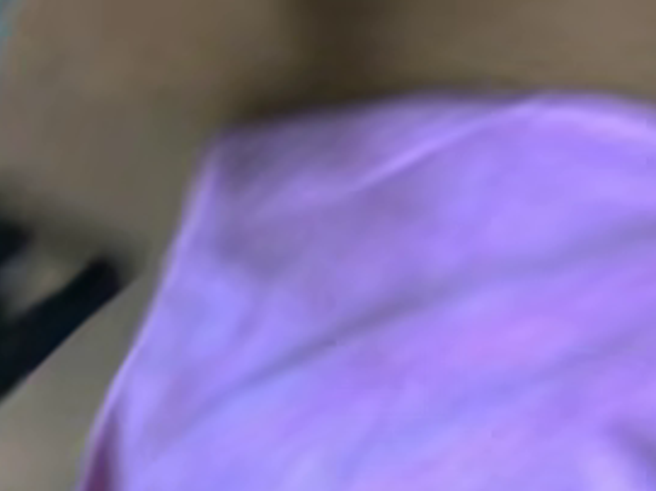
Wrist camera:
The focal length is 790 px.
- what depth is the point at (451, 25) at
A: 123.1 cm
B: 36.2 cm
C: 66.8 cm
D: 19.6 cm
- B: 36.2 cm
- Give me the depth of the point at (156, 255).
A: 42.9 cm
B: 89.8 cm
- A: 42.9 cm
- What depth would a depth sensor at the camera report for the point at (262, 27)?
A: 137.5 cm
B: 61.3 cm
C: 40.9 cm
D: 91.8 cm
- C: 40.9 cm
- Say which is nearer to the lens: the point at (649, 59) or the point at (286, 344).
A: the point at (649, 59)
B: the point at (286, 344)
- A: the point at (649, 59)
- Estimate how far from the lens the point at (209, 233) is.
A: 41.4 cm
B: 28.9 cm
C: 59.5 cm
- A: 41.4 cm
